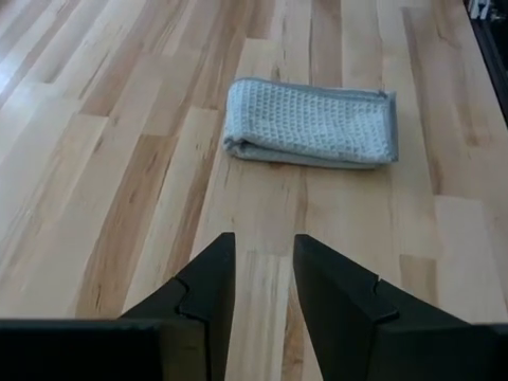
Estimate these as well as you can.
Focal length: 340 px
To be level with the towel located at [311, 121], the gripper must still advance 0.318 m.
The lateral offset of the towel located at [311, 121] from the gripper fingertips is 0.083 m to the right.
